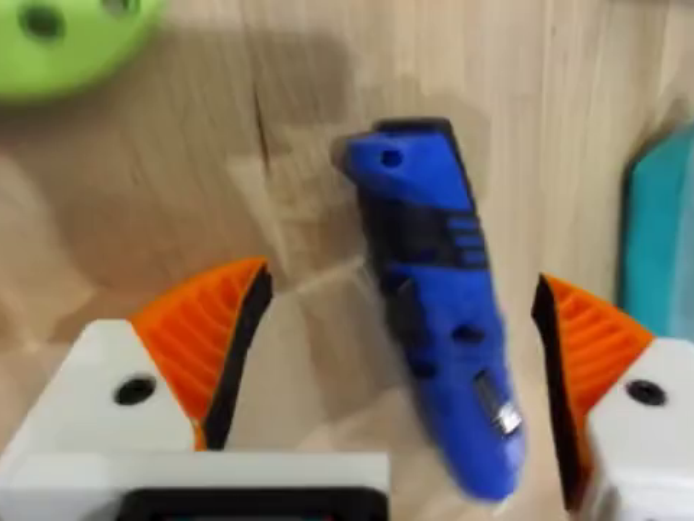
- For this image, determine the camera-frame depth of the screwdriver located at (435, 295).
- Roughly 0.200 meters.
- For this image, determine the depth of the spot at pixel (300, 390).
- Roughly 0.236 meters.
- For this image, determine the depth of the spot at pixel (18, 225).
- Roughly 0.172 meters.
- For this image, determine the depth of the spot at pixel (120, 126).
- Roughly 0.176 meters.
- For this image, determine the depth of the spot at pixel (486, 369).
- Roughly 0.216 meters.
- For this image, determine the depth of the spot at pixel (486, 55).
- Roughly 0.233 meters.
